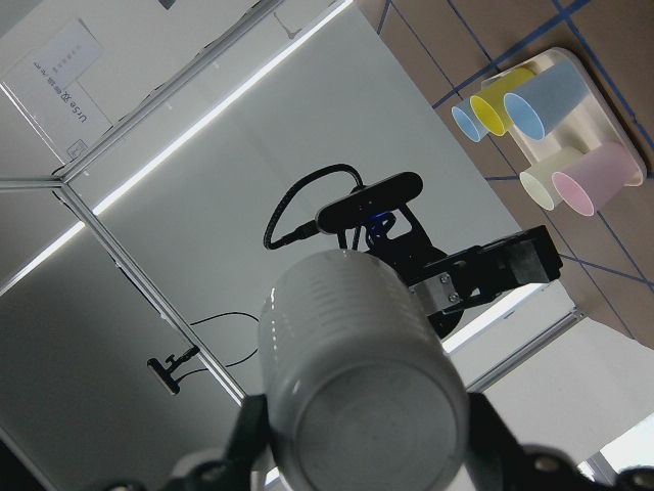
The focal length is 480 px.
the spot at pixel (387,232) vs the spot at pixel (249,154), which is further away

Ranking the spot at pixel (387,232) and the spot at pixel (249,154) by depth, the farther comes out as the spot at pixel (249,154).

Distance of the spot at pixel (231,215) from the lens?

From the viewpoint of this photo, the spot at pixel (231,215) is 2.47 metres away.

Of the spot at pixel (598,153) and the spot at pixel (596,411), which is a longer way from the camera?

Of the pair the spot at pixel (598,153) and the spot at pixel (596,411), the one farther out is the spot at pixel (596,411).

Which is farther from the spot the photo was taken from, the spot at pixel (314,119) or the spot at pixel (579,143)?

Of the spot at pixel (314,119) and the spot at pixel (579,143), the camera is farther from the spot at pixel (314,119).

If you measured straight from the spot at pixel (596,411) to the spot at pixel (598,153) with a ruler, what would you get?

The estimated distance from the spot at pixel (598,153) to the spot at pixel (596,411) is 2.42 metres.

